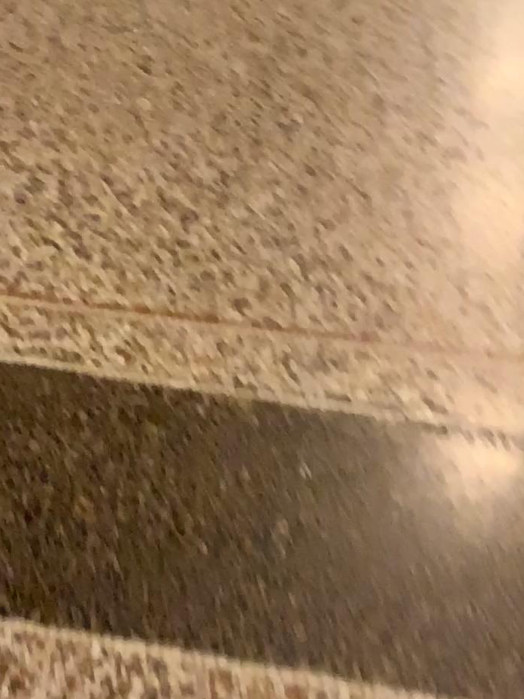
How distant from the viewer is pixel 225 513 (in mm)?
1777

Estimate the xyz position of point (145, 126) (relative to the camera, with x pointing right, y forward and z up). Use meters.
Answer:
(-0.27, 2.82, 0.52)

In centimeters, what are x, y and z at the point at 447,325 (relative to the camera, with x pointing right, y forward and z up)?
(33, 220, 4)

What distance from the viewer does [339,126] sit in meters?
2.85

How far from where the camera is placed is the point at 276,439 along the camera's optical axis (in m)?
1.92

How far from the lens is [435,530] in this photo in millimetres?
1763

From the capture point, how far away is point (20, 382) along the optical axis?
79.2 inches

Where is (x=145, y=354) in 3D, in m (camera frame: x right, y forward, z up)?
(-0.20, 2.08, -0.01)

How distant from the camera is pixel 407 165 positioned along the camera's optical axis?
2.70 m

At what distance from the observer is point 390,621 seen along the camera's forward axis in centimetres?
162

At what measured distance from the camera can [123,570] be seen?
1.68 metres

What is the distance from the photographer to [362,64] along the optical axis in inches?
125
